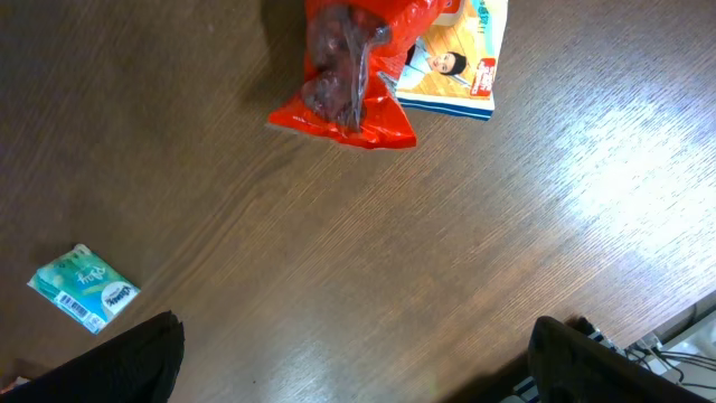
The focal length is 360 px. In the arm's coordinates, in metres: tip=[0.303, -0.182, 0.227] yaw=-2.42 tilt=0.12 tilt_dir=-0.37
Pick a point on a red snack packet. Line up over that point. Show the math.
Red snack packet: at (344, 108)
Spot straight below the gripper: (371, 154)
Error right in the picture ~ -0.017 m
Error up in the picture ~ 0.046 m
Picture right, in the arm's axes = (cos(yaw), sin(yaw)) = (cos(-2.42), sin(-2.42)) = (-0.751, -0.661)
Picture up, in the arm's axes = (-sin(yaw), cos(yaw)) = (0.661, -0.751)
Move = error right * picture right + error up * picture up = -0.017 * (-0.751, -0.661) + 0.046 * (0.661, -0.751) = (0.043, -0.023) m
Goal = tip + move = (0.303, -0.182) + (0.043, -0.023) = (0.346, -0.205) m
Length of the move = sqrt(0.043**2 + (-0.023)**2) = 0.049 m
Lined up to begin with (within 0.02 m)? 0.049 >= 0.02, so no
